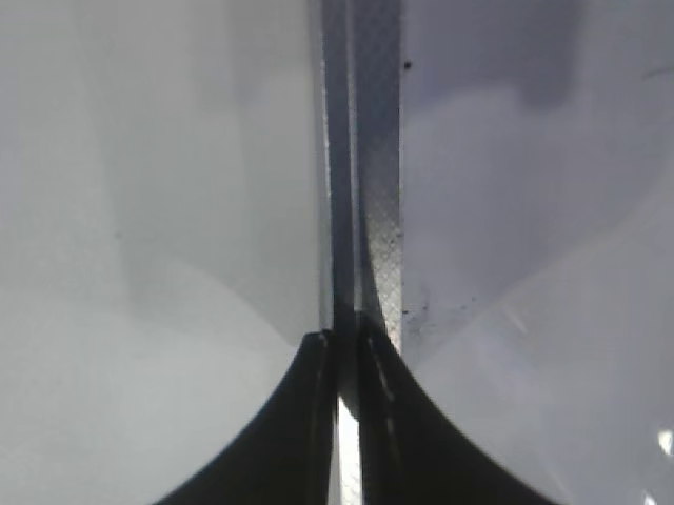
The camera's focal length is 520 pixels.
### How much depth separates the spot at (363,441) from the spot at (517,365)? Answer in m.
0.050

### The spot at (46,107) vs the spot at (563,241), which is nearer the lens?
spot at (46,107)

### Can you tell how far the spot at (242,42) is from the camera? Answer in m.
0.118

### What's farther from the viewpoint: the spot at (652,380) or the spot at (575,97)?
spot at (652,380)

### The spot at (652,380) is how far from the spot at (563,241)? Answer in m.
0.058

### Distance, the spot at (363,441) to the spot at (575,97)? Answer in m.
0.095

